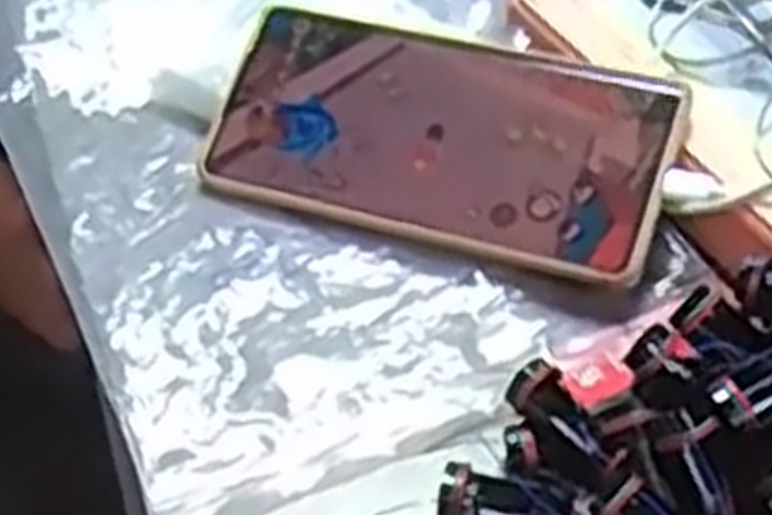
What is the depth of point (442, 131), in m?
0.51
